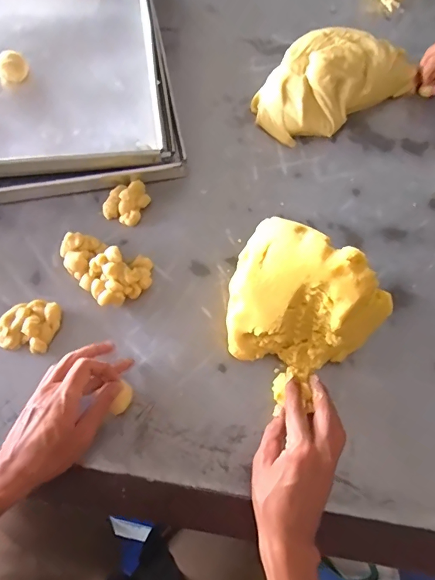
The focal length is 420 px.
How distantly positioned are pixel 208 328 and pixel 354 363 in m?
0.175

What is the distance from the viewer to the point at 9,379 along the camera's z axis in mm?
467

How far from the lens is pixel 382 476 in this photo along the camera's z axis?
44.5cm

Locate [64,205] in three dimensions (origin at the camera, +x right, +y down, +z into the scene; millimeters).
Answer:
(-200, -110, 555)

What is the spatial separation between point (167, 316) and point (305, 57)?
0.430m

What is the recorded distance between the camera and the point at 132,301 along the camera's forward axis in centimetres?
50.6

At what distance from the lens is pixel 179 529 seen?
0.576 meters

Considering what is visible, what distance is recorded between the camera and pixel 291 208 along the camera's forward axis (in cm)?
56.6

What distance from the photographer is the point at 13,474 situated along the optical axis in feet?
1.229

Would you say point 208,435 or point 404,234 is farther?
point 404,234

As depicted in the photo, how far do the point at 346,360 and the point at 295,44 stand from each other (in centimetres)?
48.6

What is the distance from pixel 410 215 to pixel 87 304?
0.433 m

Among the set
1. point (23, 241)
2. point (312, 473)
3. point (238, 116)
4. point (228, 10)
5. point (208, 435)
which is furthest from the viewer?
point (228, 10)

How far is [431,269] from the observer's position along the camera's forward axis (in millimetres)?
541

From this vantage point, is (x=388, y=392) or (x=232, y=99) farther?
(x=232, y=99)

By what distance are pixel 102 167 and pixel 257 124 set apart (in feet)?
0.777

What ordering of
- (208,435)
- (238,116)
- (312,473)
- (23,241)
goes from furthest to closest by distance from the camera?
(238,116) > (23,241) > (208,435) > (312,473)

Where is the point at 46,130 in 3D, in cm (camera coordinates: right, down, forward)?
(-22.6, -21.0, 55.9)

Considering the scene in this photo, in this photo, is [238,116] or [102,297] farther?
[238,116]

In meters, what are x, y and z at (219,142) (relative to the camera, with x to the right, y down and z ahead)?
(0.003, -0.209, 0.600)

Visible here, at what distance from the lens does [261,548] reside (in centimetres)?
37.3

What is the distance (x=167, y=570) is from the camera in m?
0.517

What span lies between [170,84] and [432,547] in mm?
648
